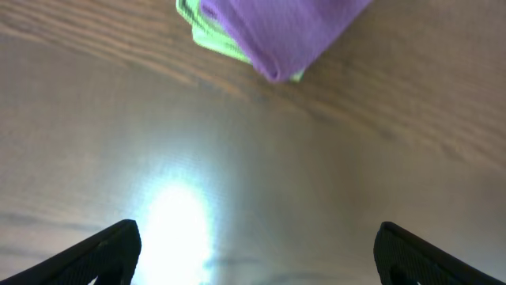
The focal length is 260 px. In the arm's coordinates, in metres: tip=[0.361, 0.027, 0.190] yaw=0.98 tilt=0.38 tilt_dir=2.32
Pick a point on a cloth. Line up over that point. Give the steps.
Cloth: pixel (283, 31)
Spot straight below the gripper: (238, 157)
Error right in the picture ≈ 0.038 m
Error up in the picture ≈ 0.121 m
Picture right, in the arm's axes = (cos(yaw), sin(yaw)) = (cos(0.98), sin(0.98)) = (0.557, 0.830)
Picture up, in the arm's axes = (-sin(yaw), cos(yaw)) = (-0.830, 0.557)
Move = error right · picture right + error up · picture up = 0.038 · (0.557, 0.830) + 0.121 · (-0.830, 0.557) = (-0.079, 0.099) m
Target = tip + move = (0.361, 0.027) + (-0.079, 0.099) = (0.282, 0.126) m
Distance to move = √((-0.079)² + 0.099²) = 0.127 m
Lined up to begin with (within 0.02 m)? 0.127 ≥ 0.02, so no
